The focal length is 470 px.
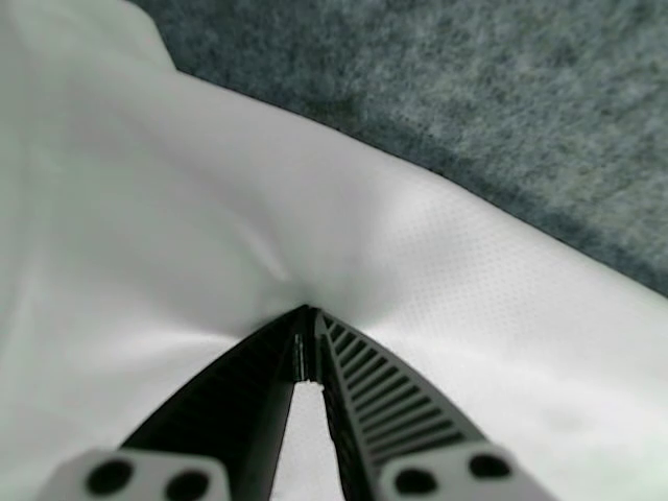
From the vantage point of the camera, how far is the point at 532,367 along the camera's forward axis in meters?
0.15

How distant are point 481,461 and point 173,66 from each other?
111 millimetres

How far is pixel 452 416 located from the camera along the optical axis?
0.10 metres

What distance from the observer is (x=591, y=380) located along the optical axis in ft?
0.49

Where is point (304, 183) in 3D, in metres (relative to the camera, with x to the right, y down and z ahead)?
(-0.006, -0.017, 0.129)

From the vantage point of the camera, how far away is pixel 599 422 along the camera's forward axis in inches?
6.10

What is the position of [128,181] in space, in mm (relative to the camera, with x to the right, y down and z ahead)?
(-55, -18, 133)

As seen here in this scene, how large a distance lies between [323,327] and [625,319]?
0.09 metres

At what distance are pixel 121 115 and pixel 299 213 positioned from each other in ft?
0.17

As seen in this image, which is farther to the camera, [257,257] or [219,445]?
[257,257]

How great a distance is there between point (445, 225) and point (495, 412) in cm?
7.4

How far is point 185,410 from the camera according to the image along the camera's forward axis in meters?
0.10

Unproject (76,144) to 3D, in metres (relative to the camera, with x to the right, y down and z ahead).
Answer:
(-0.068, -0.028, 0.129)

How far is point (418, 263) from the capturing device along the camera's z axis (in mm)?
136

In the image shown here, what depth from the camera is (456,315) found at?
5.65 inches

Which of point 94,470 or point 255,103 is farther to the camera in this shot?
point 255,103

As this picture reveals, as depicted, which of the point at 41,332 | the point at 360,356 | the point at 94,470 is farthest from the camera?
the point at 41,332

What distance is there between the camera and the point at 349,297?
0.14 metres

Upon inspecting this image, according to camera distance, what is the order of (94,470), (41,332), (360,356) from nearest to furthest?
(94,470), (360,356), (41,332)

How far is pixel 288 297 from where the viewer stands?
0.14 meters

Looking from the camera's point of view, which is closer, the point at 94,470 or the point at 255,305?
the point at 94,470

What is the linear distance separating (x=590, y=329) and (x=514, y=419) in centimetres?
4.5

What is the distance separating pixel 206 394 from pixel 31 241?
0.08 m
